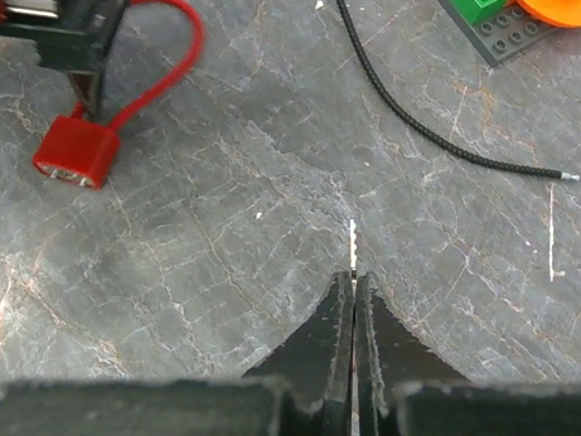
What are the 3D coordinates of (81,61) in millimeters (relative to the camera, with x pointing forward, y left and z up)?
(223, 80, 61)

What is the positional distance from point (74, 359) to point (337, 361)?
0.779 feet

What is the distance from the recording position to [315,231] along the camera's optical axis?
1.056 feet

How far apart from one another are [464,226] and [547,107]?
11.7 cm

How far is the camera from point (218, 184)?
325mm

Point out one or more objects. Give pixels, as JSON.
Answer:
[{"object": "thin black cable", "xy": [420, 127]}]

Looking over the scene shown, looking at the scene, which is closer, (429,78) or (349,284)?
(349,284)

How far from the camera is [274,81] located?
1.155ft

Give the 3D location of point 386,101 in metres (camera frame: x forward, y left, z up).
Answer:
(0.355, -0.064, 0.077)

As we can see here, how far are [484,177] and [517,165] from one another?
0.081 feet

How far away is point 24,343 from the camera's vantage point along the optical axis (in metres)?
0.29

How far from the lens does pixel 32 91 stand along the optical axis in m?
0.33

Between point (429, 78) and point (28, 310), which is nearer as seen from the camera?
point (28, 310)

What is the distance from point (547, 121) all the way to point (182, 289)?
26.8 cm

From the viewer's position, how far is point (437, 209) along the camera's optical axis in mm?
334

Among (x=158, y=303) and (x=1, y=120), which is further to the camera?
(x=1, y=120)

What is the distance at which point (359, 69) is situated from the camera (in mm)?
362

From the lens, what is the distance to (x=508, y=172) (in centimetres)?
34.8
